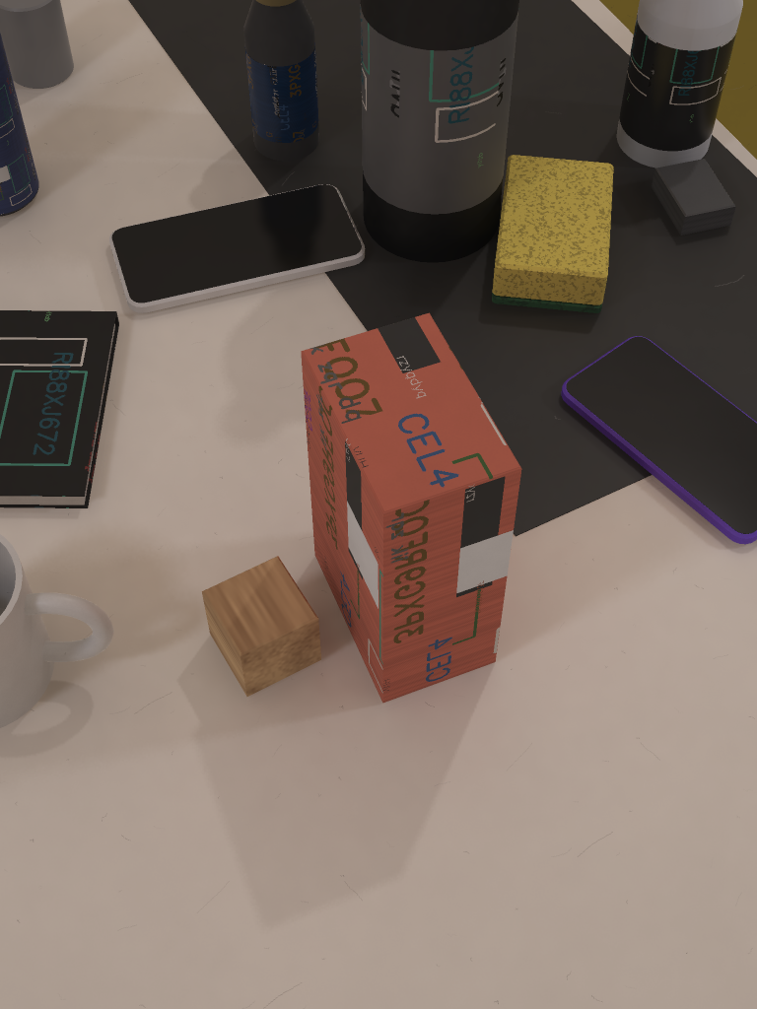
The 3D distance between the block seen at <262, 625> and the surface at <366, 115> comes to three hundred twenty-six millimetres.
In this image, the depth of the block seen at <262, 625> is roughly six hundred fifty-four millimetres.
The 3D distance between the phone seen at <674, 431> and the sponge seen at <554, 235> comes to one hundred forty-eight millimetres.
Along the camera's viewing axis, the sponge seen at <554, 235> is eight hundred twenty-five millimetres out.
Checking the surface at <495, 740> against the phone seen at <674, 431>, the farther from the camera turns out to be the phone seen at <674, 431>.
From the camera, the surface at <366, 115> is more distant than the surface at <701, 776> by one hundred fifty millimetres.
